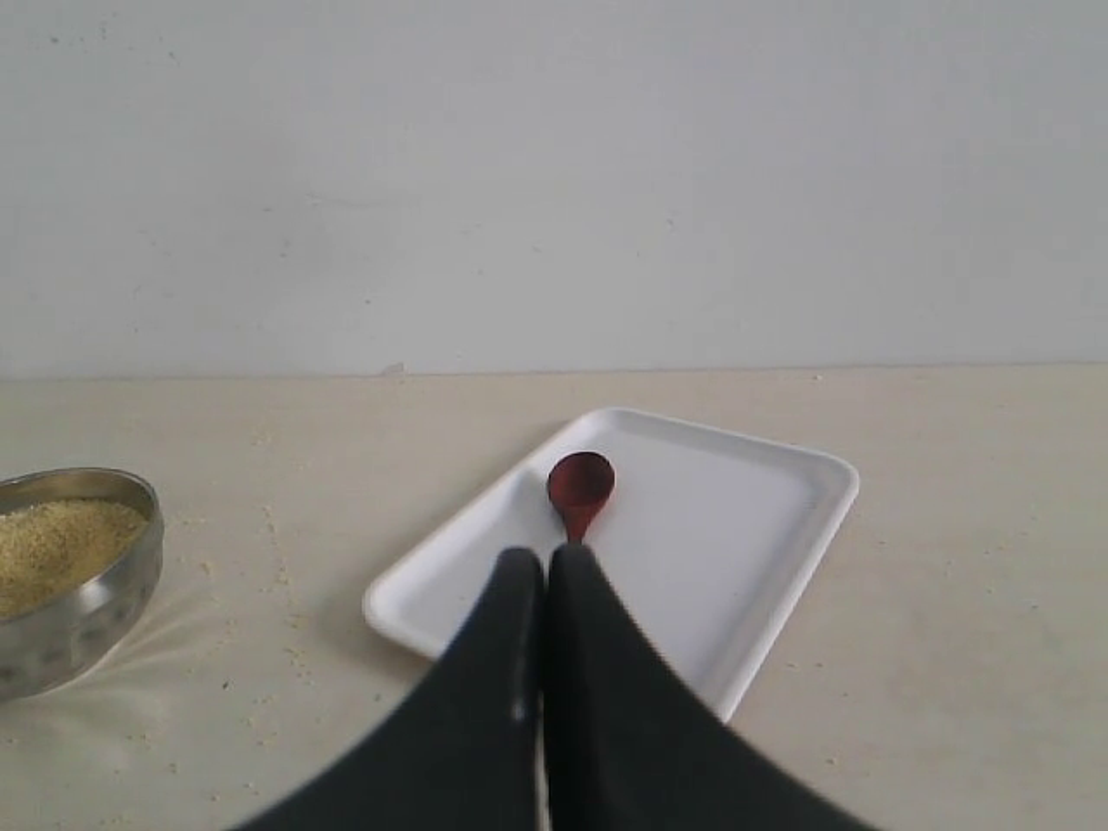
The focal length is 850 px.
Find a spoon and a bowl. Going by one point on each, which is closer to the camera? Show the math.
Spoon: at (582, 480), depth: about 52.7 cm
Bowl: at (52, 641), depth: about 38.4 cm
Compare the depths: 38.4 < 52.7
Closer to the camera: bowl
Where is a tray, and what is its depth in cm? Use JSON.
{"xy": [714, 532], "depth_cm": 49.5}
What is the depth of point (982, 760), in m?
0.34
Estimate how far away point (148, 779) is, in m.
0.36
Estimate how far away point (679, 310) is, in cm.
67.6
